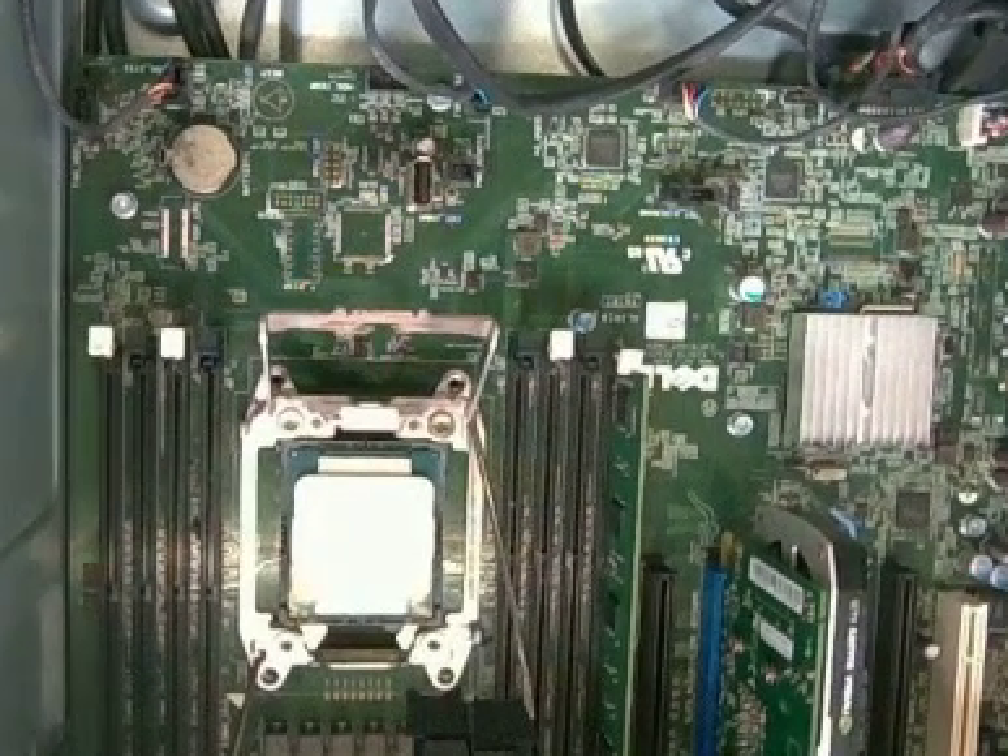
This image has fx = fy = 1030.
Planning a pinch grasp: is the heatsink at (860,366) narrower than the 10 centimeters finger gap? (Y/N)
Y

